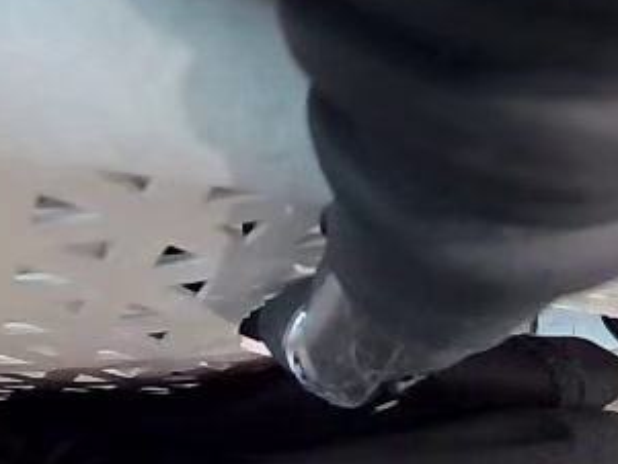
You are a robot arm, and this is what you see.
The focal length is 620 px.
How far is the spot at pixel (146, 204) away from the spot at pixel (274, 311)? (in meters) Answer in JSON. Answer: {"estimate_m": 0.04}
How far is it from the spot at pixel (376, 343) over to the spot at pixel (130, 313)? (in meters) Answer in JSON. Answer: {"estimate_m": 0.04}
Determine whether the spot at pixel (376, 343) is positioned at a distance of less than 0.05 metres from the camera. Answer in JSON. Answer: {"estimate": false}
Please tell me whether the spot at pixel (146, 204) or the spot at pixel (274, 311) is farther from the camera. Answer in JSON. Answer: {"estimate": "spot at pixel (274, 311)"}
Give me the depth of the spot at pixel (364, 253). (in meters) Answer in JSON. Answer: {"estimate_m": 0.07}
